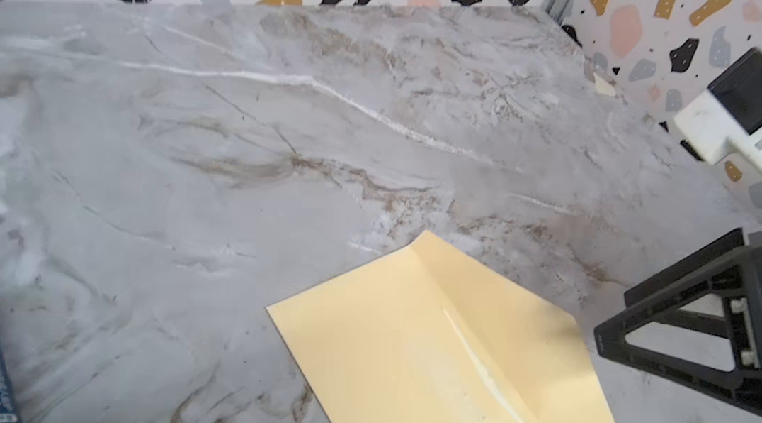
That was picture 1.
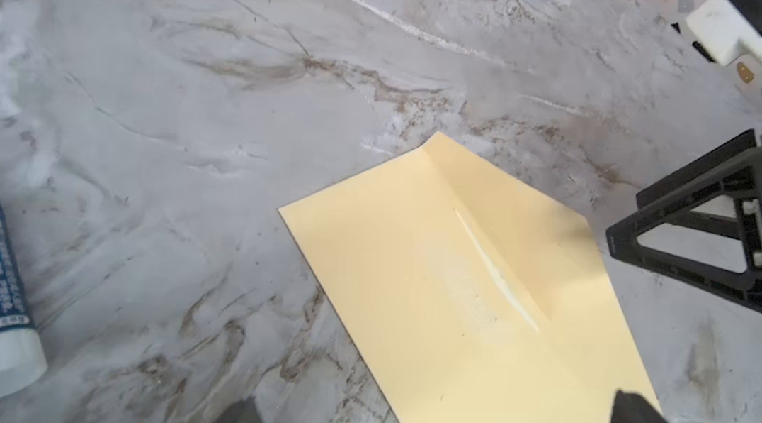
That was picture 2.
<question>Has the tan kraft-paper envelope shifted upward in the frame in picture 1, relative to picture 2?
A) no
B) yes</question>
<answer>A)</answer>
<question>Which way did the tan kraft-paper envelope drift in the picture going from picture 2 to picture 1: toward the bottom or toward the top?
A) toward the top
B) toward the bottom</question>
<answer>B)</answer>
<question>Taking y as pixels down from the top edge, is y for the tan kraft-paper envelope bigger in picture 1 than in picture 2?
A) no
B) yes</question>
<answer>B)</answer>
